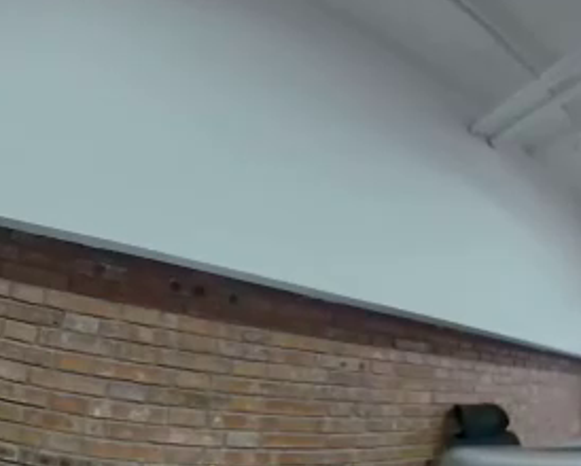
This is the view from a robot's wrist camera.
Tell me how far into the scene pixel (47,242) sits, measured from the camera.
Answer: Roughly 0.897 m.
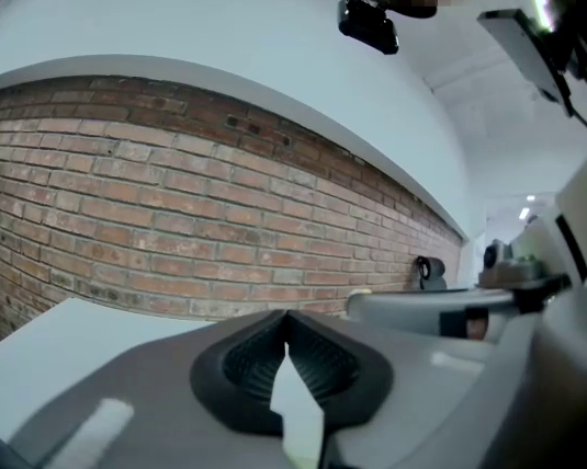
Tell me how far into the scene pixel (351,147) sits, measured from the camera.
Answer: Roughly 0.565 m.
